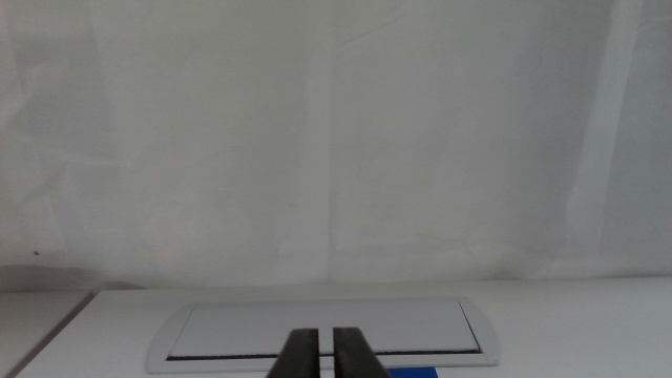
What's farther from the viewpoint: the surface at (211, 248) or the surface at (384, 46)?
The surface at (211, 248)
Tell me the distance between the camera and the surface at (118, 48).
Around 485 millimeters
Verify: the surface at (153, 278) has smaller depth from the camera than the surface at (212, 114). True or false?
False
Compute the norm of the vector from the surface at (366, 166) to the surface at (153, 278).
Around 302 millimeters
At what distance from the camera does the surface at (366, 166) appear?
Around 532 millimeters
